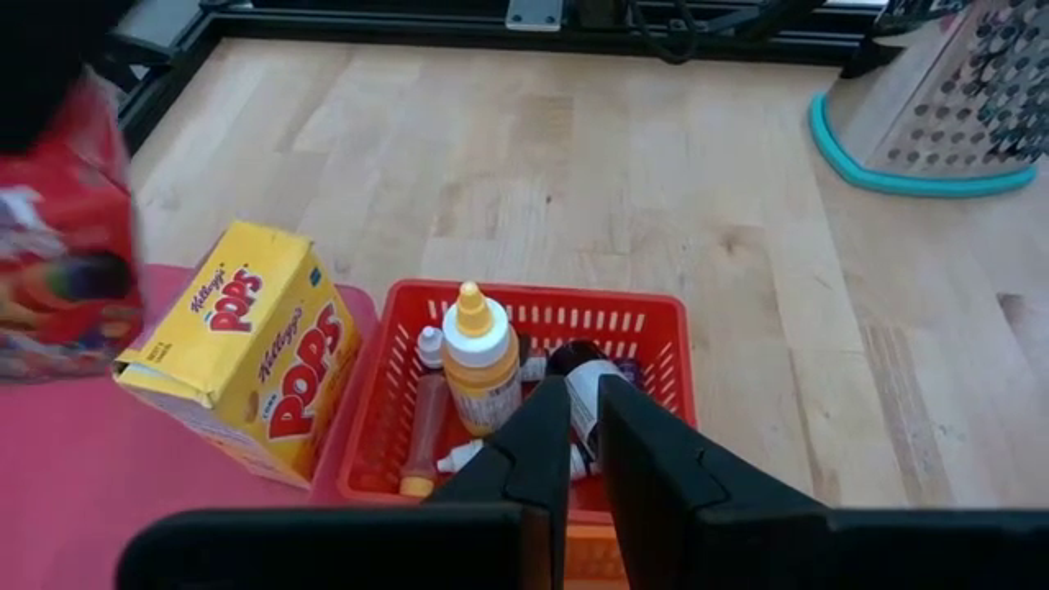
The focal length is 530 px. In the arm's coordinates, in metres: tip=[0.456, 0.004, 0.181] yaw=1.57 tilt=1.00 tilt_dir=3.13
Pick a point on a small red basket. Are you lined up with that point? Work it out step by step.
Small red basket: pixel (635, 325)
Going straight down, the gripper lands at: (549, 568)
Error right in the picture ~ 0.048 m
Error up in the picture ~ 0.111 m
Picture right, in the arm's axes = (cos(yaw), sin(yaw)) = (cos(1.57), sin(1.57)) = (0.001, 1.000)
Picture up, in the arm's axes = (-sin(yaw), cos(yaw)) = (-1.000, 0.001)
Move = error right * picture right + error up * picture up = 0.048 * (0.001, 1.000) + 0.111 * (-1.000, 0.001) = (-0.111, 0.048) m
Goal = tip + move = (0.456, 0.004) + (-0.111, 0.048) = (0.345, 0.052) m
Distance to move = sqrt((-0.111)**2 + 0.048**2) = 0.121 m
Lined up (within 0.02 m)? 0.121 >= 0.02, so no
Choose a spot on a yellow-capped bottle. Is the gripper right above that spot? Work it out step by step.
Yellow-capped bottle: pixel (479, 353)
Going straight down, the gripper lands at: (549, 568)
Error right in the picture ~ -0.029 m
Error up in the picture ~ 0.060 m
Picture right, in the arm's axes = (cos(yaw), sin(yaw)) = (cos(1.57), sin(1.57)) = (0.001, 1.000)
Picture up, in the arm's axes = (-sin(yaw), cos(yaw)) = (-1.000, 0.001)
Move = error right * picture right + error up * picture up = -0.029 * (0.001, 1.000) + 0.060 * (-1.000, 0.001) = (-0.060, -0.029) m
Goal = tip + move = (0.456, 0.004) + (-0.060, -0.029) = (0.396, -0.025) m
Distance to move = sqrt((-0.060)**2 + (-0.029)**2) = 0.067 m
Lined up (within 0.02 m)? 0.067 >= 0.02, so no
